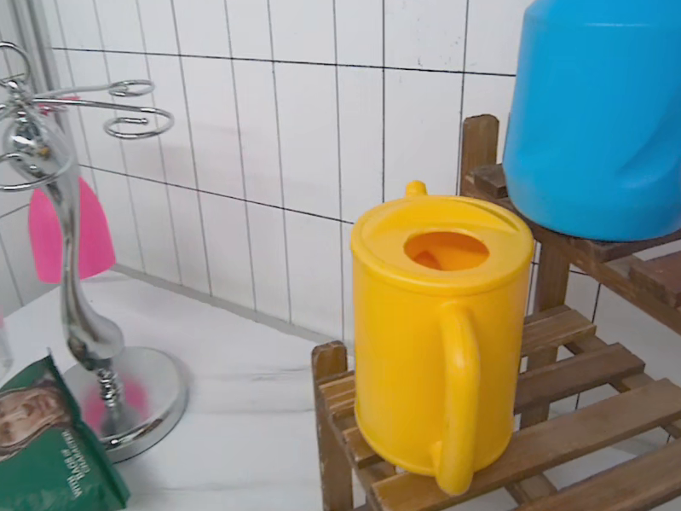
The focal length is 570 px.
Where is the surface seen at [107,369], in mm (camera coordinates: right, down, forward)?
(-236, 107, 562)

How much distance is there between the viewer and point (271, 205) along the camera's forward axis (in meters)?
0.69

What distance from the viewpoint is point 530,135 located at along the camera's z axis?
11.15 inches

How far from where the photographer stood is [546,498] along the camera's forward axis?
308mm

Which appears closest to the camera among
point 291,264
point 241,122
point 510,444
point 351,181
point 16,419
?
point 510,444

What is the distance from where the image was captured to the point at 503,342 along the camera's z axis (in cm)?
28.8

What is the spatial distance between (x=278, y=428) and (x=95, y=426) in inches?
7.02

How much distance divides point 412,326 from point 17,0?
0.75 metres

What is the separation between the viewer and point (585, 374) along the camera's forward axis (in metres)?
0.39

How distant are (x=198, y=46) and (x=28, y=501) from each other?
46.5 centimetres

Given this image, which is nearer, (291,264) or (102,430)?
(102,430)

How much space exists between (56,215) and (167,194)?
0.929ft

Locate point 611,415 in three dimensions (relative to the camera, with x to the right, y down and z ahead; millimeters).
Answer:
(161, 89, 355)

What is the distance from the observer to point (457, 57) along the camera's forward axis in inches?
20.08

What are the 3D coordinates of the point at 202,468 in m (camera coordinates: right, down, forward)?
(-0.130, 0.183, 0.525)

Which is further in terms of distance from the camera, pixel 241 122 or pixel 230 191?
pixel 230 191

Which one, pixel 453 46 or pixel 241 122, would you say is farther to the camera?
pixel 241 122

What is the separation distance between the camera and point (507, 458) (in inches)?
13.01

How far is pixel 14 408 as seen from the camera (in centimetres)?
49.4

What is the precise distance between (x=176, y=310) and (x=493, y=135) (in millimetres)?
518

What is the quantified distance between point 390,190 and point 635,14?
1.207 feet

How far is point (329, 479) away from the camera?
43.8cm

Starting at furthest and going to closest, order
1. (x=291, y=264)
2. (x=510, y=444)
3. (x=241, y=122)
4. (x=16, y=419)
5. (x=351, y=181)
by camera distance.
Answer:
(x=291, y=264), (x=241, y=122), (x=351, y=181), (x=16, y=419), (x=510, y=444)
